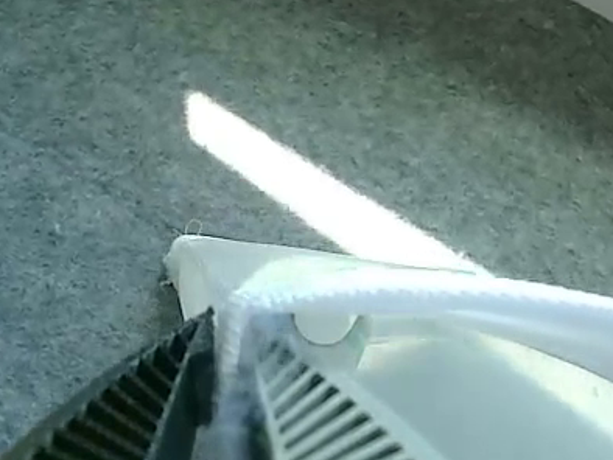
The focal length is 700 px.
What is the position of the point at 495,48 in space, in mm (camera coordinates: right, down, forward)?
(111, -107, 431)

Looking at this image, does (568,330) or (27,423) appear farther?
(27,423)

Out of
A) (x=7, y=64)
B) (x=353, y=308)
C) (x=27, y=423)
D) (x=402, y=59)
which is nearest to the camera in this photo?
(x=353, y=308)

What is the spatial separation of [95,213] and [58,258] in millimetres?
28

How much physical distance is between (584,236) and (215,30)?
22.3 cm

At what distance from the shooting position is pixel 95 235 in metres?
0.309

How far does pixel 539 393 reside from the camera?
0.304 meters

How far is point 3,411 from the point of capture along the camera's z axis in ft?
0.861

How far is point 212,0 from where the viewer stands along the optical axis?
0.399m

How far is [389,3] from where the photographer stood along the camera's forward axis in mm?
430

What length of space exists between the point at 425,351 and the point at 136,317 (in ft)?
0.402

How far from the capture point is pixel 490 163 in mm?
384

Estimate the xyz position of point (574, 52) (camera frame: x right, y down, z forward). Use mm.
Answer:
(161, -108, 444)

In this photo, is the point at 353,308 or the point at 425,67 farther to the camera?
the point at 425,67

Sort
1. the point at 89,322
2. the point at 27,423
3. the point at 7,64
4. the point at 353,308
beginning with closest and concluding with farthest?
the point at 353,308 → the point at 27,423 → the point at 89,322 → the point at 7,64

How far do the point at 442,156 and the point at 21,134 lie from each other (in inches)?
8.45

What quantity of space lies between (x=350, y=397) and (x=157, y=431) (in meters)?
0.030

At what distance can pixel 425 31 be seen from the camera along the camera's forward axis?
424 millimetres

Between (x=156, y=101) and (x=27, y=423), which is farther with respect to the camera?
(x=156, y=101)

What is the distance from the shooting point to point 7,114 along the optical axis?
329 millimetres

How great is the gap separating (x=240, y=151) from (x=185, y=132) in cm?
2.9

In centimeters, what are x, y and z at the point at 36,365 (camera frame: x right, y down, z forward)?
(-10.8, 5.5, 27.4)

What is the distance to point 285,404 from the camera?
11.1cm
